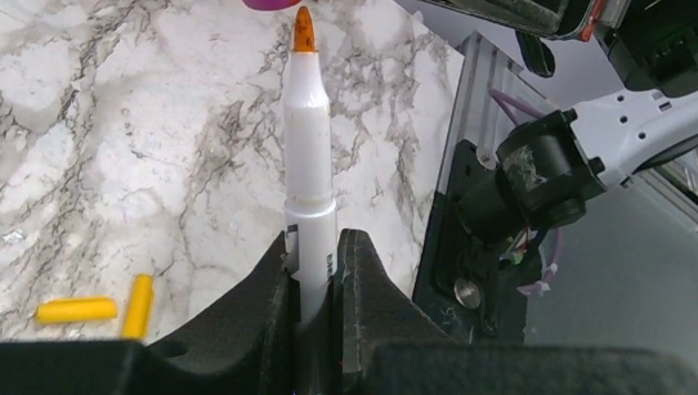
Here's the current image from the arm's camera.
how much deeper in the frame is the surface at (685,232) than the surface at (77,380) 32.3 in
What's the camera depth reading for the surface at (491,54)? 29.6 in
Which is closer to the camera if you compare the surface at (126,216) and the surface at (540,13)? the surface at (540,13)
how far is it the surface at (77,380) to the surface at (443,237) 19.8 in
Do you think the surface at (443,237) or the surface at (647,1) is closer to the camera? the surface at (647,1)
